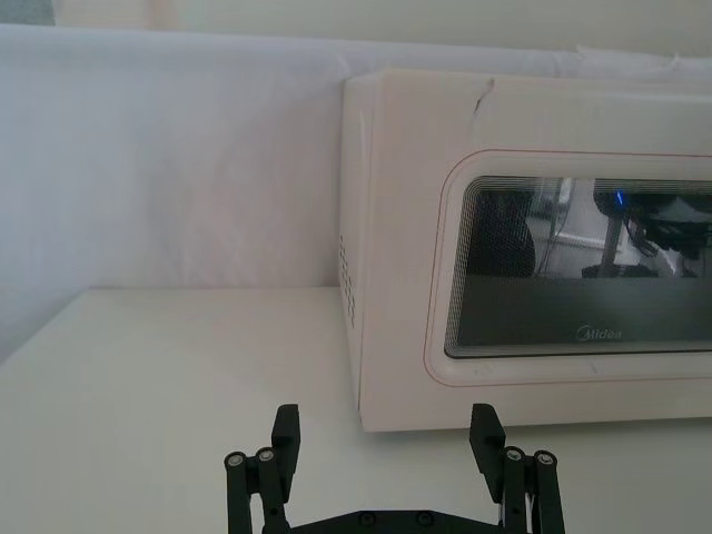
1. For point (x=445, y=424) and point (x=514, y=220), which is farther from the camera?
point (x=445, y=424)
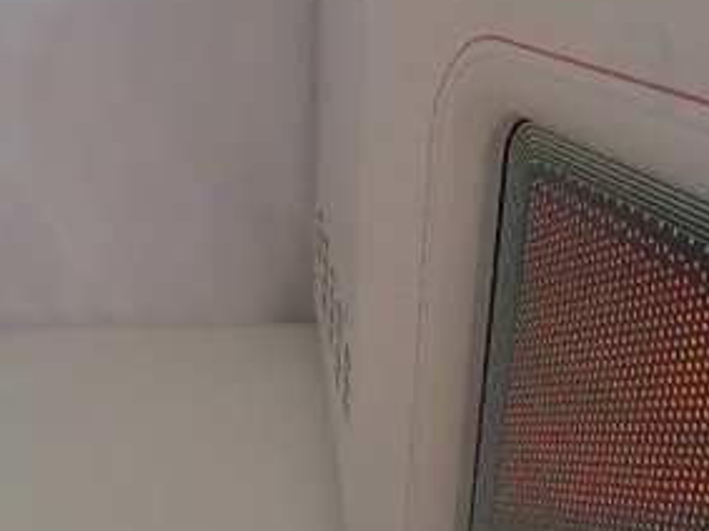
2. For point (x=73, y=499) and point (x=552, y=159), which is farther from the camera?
point (x=73, y=499)
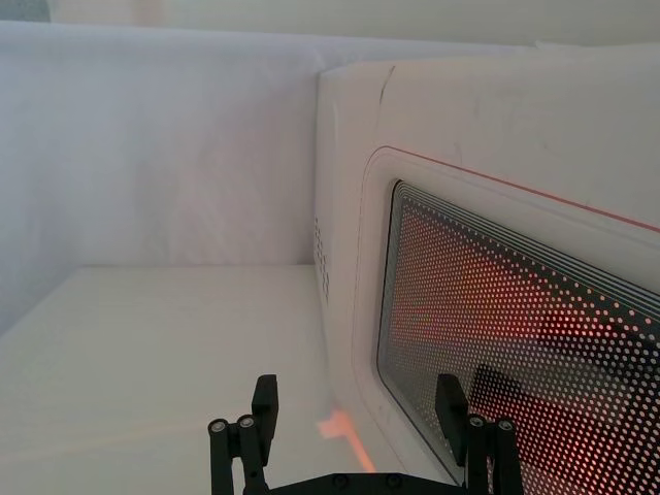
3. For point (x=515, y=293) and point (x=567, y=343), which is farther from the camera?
point (x=515, y=293)
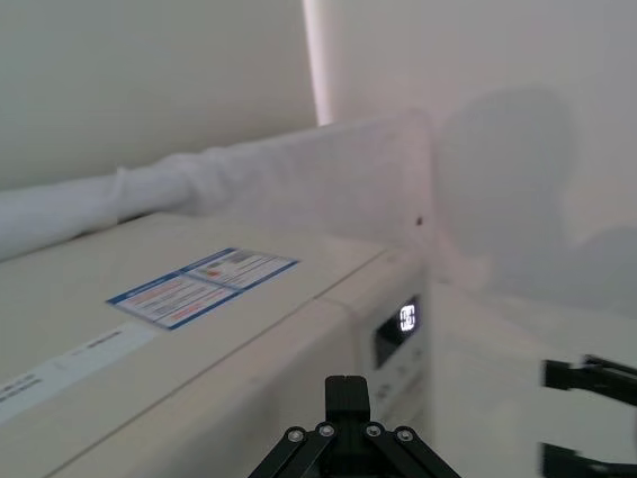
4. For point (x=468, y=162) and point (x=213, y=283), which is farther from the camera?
point (x=468, y=162)
